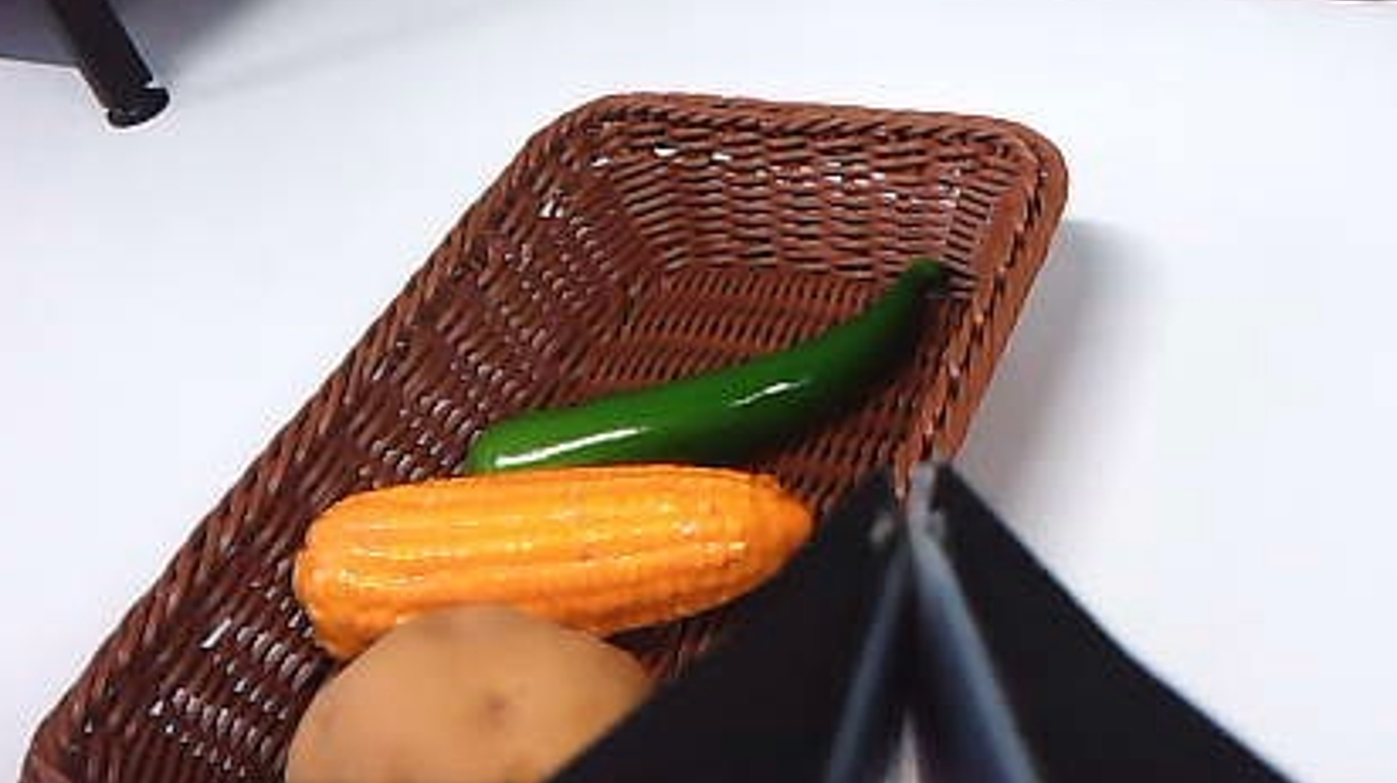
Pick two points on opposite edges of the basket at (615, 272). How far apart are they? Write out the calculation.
True size ≈ 28.2 cm
Edge pixels: (156, 577), (1049, 142)
Size in the image = √((1049 - 156)² + (577 - 142)²) = 993 px
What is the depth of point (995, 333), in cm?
42.5
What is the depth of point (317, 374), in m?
0.562
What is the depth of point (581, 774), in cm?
8.2
